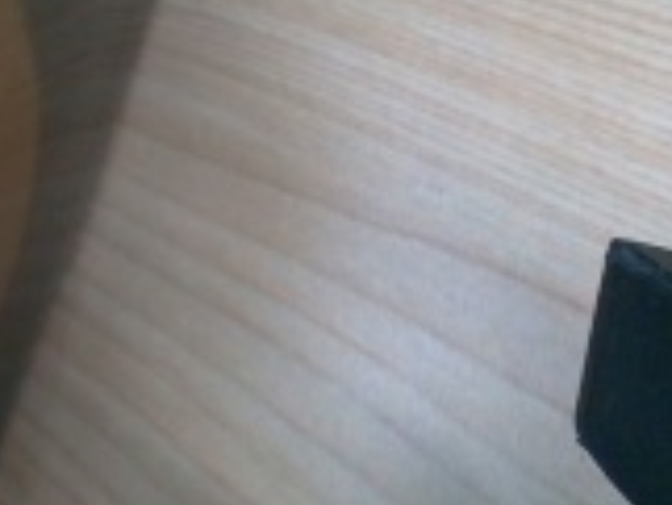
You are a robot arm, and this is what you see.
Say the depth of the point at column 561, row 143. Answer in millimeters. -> Maybe 160 mm.
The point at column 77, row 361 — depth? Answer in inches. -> Roughly 6 in from the viewpoint.
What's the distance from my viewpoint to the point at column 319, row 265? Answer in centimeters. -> I'd estimate 15 cm.
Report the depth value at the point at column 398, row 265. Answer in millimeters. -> The point at column 398, row 265 sits about 150 mm away.
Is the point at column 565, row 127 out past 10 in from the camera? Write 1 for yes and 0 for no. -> 0
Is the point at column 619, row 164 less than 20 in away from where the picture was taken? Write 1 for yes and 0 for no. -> 1
